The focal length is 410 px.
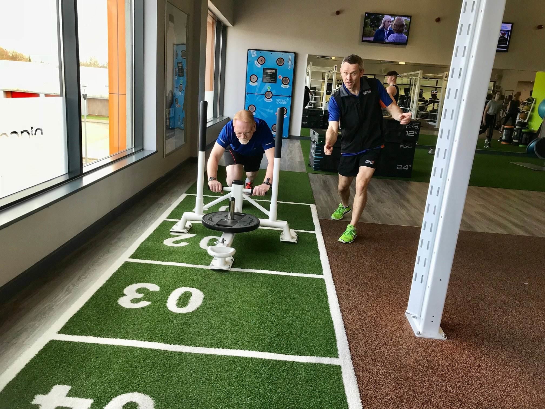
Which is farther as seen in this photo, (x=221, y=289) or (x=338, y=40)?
(x=338, y=40)

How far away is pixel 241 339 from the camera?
81.0 inches

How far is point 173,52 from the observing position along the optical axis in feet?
16.9

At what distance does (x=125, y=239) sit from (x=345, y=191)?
2.02 m

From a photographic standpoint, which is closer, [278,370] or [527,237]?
[278,370]

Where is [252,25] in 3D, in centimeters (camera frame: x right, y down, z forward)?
(-47, -426, 988)

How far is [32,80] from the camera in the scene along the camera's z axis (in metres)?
2.72

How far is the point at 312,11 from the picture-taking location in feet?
32.0

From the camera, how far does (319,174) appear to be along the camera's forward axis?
6.41 meters

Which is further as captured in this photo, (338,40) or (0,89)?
(338,40)

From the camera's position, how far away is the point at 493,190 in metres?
6.20

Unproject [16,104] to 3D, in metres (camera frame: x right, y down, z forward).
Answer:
(-1.60, -0.62, 2.58)

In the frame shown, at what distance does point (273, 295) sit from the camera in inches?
99.4

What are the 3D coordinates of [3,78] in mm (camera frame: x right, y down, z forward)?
(-1594, -747, 2459)

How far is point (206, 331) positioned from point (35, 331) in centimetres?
82

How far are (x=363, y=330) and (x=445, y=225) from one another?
2.33 ft

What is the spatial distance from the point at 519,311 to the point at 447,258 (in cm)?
93

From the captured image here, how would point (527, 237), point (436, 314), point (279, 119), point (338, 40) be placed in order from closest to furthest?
point (436, 314)
point (279, 119)
point (527, 237)
point (338, 40)

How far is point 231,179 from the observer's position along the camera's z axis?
163 inches

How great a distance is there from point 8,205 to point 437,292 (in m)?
2.47

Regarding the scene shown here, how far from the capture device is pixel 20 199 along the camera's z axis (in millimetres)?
2551

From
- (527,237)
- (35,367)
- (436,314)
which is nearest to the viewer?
(35,367)

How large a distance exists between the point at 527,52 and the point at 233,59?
7.14 m
